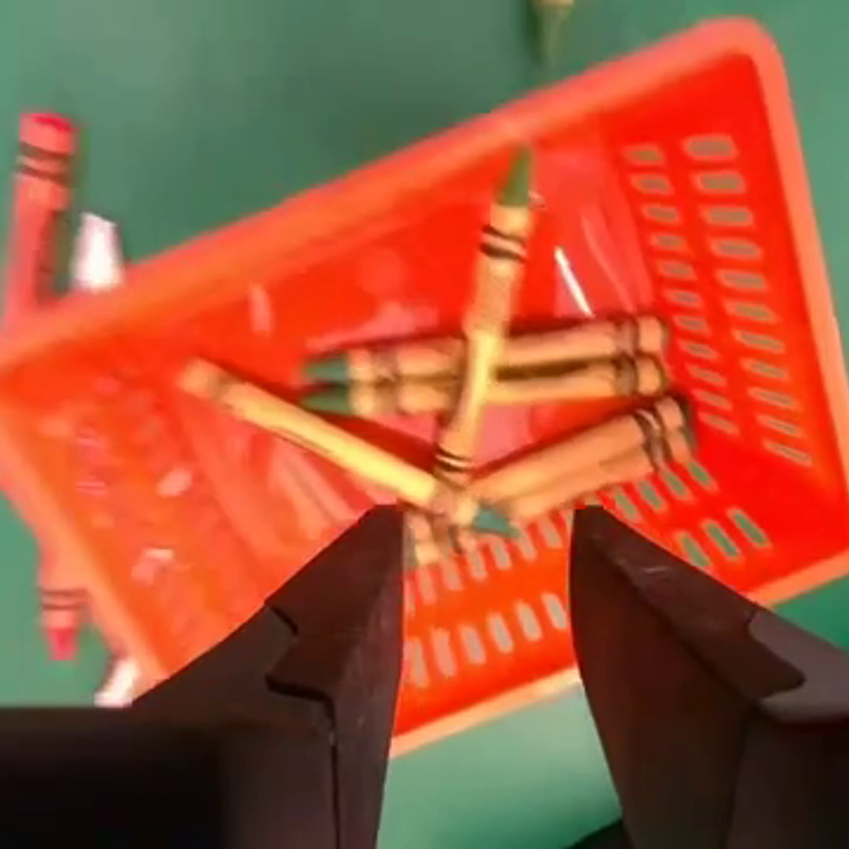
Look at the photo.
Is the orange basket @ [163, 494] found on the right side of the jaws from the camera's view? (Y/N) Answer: N
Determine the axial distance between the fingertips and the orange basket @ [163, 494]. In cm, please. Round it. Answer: 6
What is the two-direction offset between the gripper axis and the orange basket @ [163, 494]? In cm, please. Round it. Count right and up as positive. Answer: (-7, -2)
